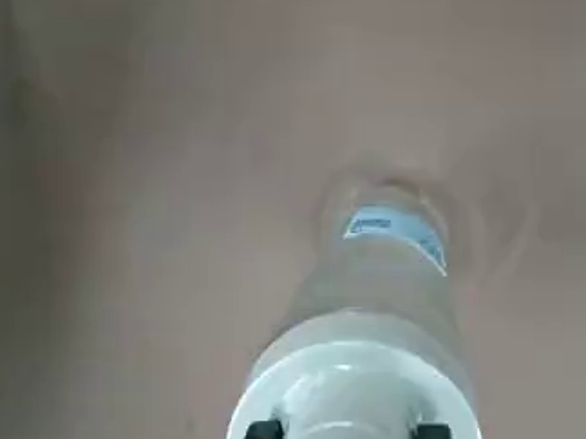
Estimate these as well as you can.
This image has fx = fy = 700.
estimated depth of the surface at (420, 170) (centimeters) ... 37.6
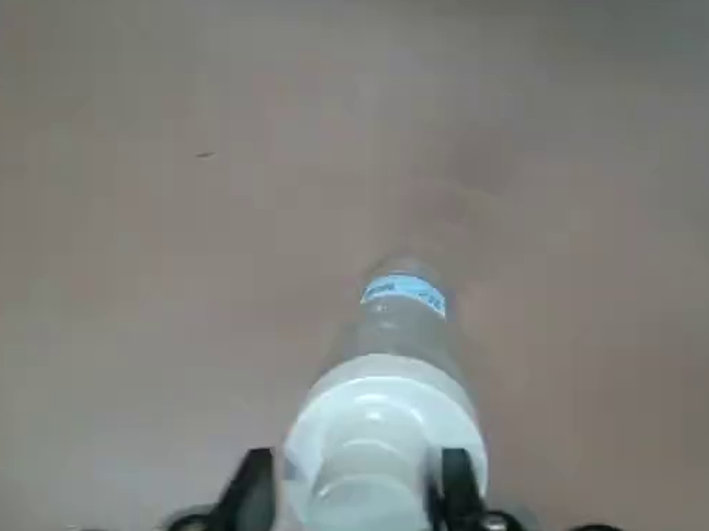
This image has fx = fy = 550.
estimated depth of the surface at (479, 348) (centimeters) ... 37.4
